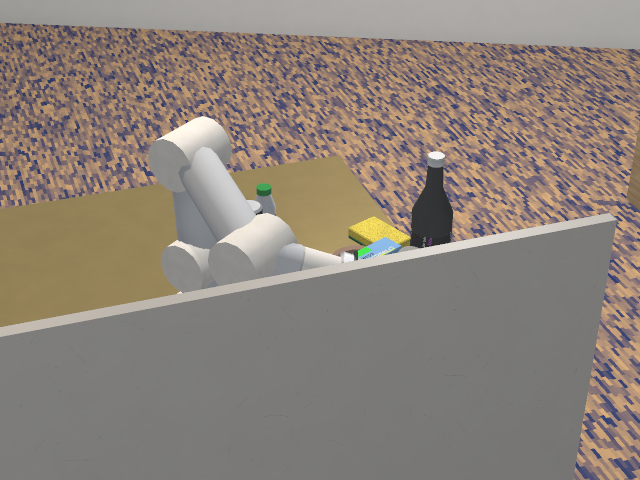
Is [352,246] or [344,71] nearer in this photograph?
[352,246]

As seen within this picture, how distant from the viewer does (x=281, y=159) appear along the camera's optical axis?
421.2 cm

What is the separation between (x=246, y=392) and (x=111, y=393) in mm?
184

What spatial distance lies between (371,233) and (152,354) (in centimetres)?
96.4

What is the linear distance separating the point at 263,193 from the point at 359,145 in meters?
2.082

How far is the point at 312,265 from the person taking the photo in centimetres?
177.3

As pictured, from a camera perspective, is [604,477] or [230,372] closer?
[230,372]

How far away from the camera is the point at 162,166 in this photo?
1937 mm

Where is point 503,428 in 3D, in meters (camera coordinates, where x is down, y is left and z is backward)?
(0.288, -0.280, -1.752)

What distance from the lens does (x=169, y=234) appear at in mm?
2392

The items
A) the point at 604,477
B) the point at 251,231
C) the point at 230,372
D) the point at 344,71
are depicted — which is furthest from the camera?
the point at 344,71

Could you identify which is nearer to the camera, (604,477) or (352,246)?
(352,246)

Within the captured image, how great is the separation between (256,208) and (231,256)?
0.488 m

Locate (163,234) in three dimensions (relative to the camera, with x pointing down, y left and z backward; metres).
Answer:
(-0.011, 0.326, -2.392)

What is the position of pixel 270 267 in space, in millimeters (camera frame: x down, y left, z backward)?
(42, 76, -1750)

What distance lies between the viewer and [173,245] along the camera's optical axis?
6.611ft

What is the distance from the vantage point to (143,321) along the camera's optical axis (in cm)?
142.6

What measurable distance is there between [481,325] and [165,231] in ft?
3.158

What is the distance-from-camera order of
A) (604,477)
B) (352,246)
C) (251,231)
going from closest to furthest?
(251,231) < (352,246) < (604,477)

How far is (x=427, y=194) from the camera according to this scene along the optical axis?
208.1 centimetres

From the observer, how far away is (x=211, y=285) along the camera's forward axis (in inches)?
81.19

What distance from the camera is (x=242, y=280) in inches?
68.89

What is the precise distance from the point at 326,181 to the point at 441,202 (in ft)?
1.812
